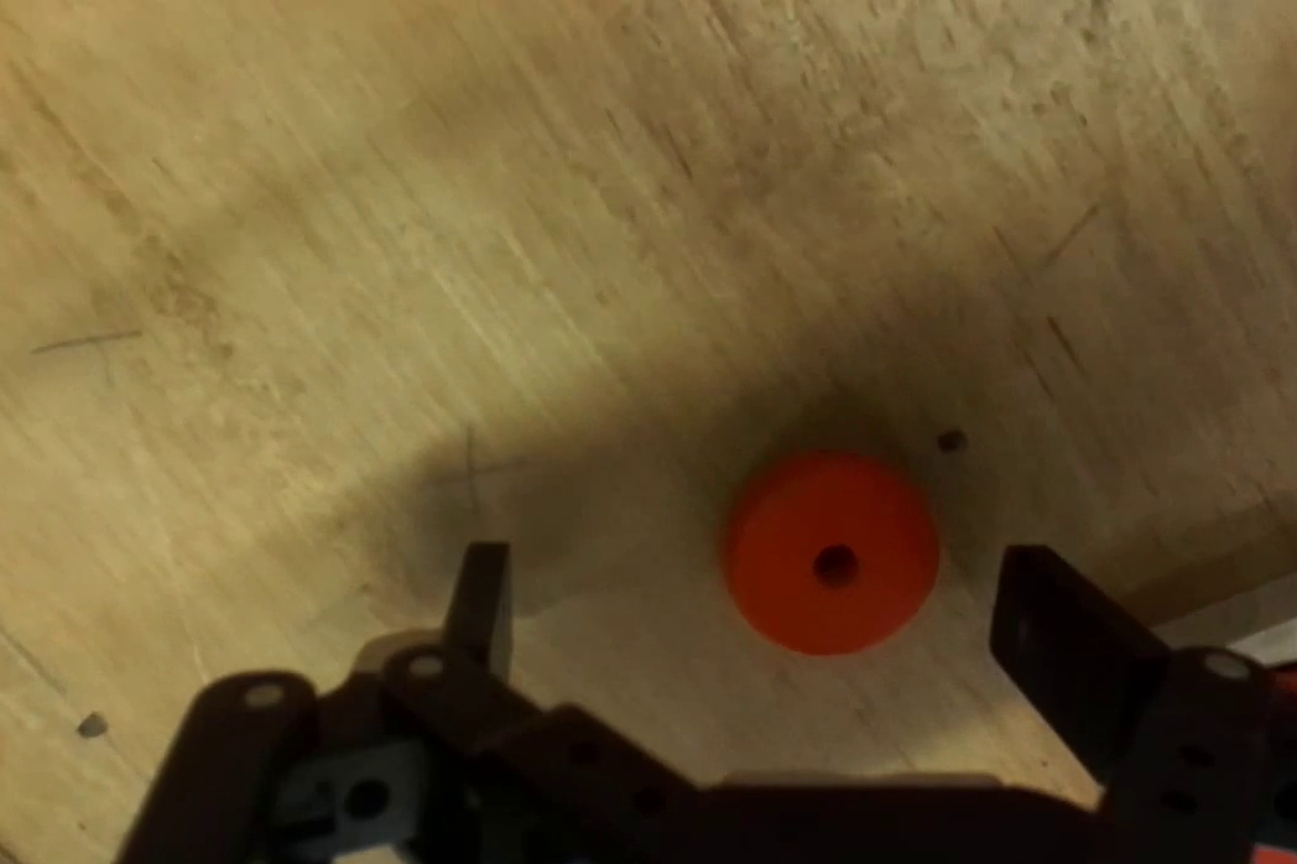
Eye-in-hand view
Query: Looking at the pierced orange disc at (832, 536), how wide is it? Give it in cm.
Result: about 3.6 cm
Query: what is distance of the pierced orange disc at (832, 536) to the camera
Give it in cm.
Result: about 15.3 cm
